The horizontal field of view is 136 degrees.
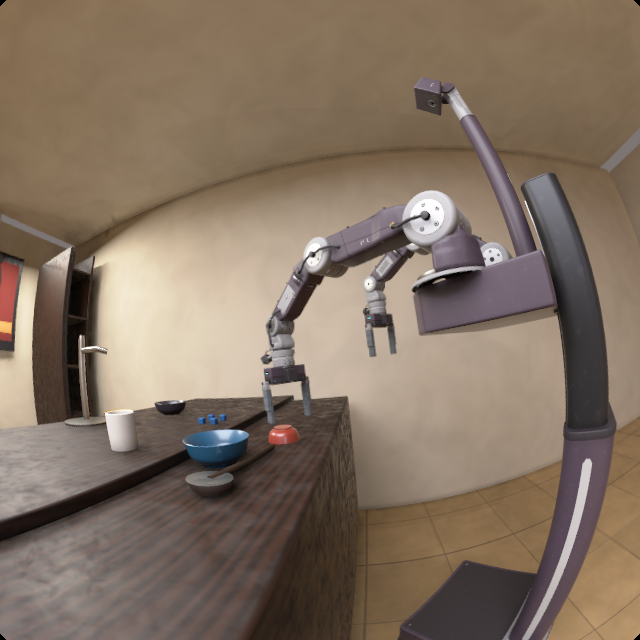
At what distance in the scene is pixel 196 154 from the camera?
165.4cm

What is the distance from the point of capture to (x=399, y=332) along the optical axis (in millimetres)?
1671

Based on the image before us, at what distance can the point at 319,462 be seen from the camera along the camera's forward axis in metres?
0.528

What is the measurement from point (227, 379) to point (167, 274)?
1.043 meters

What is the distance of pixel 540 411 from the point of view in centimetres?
142.3

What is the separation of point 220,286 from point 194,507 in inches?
69.26

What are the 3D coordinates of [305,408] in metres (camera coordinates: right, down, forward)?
(-0.043, 0.263, 0.775)

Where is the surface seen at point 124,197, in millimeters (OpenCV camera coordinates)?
(-1822, -1142, 1876)

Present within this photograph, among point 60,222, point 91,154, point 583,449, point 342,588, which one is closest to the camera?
point 583,449

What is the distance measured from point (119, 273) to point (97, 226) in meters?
0.754

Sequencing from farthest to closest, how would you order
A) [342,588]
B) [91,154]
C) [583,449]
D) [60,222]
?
1. [60,222]
2. [91,154]
3. [342,588]
4. [583,449]

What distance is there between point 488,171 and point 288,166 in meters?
1.876

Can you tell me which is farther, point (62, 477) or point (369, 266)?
point (369, 266)

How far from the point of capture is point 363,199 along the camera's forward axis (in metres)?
1.834

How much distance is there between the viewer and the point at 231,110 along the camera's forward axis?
4.333 feet

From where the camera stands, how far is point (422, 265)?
1.705m

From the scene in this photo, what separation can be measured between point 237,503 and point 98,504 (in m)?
0.249

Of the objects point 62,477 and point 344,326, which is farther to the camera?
point 344,326

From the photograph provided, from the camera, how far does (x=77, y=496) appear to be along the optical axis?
231mm

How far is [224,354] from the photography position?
5.996 feet

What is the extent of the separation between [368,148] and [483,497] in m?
2.718

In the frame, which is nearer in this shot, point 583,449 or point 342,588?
point 583,449

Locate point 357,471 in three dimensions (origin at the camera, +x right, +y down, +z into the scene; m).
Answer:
(0.248, 1.000, 1.582)
